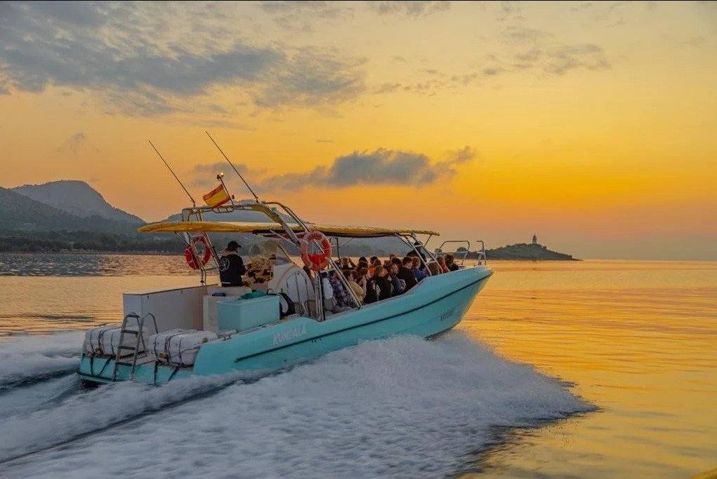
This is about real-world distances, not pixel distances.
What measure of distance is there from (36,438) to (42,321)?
1155 centimetres

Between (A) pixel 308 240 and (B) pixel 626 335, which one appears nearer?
(A) pixel 308 240

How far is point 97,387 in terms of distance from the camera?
25.9 ft

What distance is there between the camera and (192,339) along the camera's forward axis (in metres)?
7.55

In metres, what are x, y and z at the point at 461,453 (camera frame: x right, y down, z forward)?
(1.02, 2.11, 5.77)

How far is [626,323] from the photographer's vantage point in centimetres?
1777

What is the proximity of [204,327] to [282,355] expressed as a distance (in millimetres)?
1546

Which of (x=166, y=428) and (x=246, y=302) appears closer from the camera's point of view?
(x=166, y=428)

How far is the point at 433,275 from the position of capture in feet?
39.6

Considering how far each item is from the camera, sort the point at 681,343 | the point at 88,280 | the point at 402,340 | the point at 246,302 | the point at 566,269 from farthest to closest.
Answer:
the point at 566,269
the point at 88,280
the point at 681,343
the point at 402,340
the point at 246,302

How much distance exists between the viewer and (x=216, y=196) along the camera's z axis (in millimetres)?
8711

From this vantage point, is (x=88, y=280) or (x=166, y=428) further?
(x=88, y=280)

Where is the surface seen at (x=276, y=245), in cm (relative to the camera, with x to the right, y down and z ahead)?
(-148, 11, 1054)

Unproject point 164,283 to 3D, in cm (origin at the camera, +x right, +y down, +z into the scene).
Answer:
(-1113, 254, 3362)

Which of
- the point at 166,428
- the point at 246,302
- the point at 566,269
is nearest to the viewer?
the point at 166,428

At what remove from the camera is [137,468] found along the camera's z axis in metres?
5.12

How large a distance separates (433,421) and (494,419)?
769 mm

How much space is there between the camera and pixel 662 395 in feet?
28.8

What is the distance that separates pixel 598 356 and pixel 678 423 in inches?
187

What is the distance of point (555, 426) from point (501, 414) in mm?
632

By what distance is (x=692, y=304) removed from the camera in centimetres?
2462

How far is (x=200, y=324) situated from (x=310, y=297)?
195cm

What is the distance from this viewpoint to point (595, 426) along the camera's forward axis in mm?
7004
